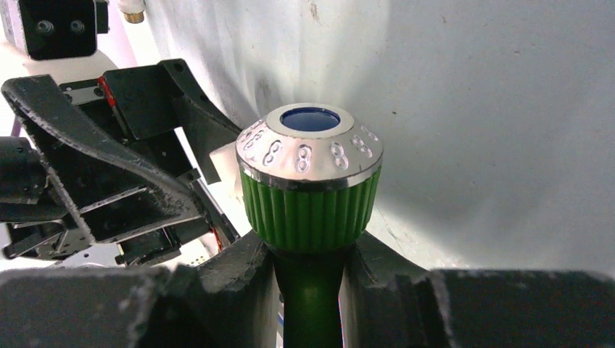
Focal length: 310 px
What's the depth to the point at (516, 133)?
Answer:
The point at (516, 133) is at a depth of 3 in.
How far back from the lens is the point at (347, 160)?
Answer:
Measured from the camera, the point at (347, 160) is 3 in away.
how far away is the ribbed knob at (310, 196) from the point at (508, 101)
Answer:
A string stretched from the point at (508, 101) to the ribbed knob at (310, 196) would measure 2 in.
Find the distance between the ribbed knob at (310, 196) and the camera.
Answer:
The ribbed knob at (310, 196) has a depth from the camera of 3 in.
If you measured from the camera, would the point at (77, 92) or the point at (243, 246) be closer?
Answer:
Of the point at (77, 92) and the point at (243, 246), nearest the camera position is the point at (243, 246).
